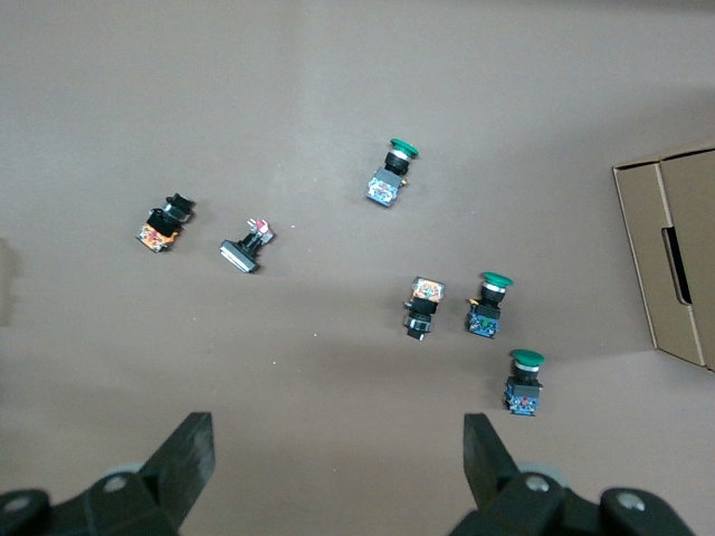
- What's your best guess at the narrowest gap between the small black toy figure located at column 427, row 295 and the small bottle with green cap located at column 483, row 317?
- 3.3 cm.
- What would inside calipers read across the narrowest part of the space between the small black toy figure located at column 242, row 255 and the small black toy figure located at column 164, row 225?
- 5.8 cm.
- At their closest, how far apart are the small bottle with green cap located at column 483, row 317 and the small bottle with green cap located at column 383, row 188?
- 14.1 cm.
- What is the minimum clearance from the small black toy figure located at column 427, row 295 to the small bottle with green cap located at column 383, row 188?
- 9.4 cm.
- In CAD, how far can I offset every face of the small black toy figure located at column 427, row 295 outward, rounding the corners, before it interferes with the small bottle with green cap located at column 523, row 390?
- 10.6 cm.
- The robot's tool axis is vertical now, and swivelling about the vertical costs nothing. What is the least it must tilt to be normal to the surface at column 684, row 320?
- 90 deg.
